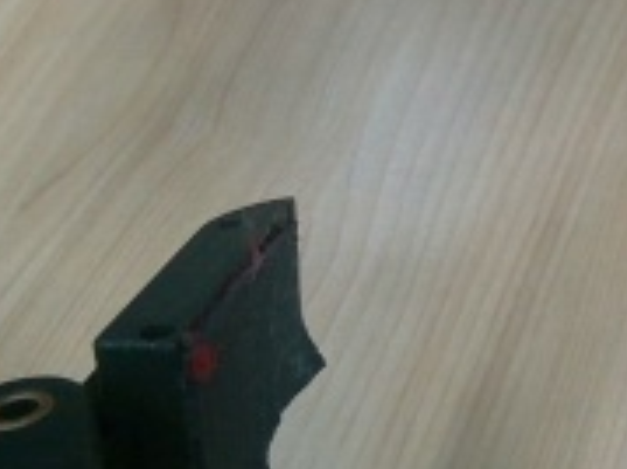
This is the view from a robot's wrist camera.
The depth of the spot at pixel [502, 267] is 225 mm.
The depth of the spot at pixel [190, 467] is 77 mm.
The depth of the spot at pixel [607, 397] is 202 mm.
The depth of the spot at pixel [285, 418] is 227 mm.
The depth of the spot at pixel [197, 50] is 288 mm.
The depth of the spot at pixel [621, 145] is 229 mm.
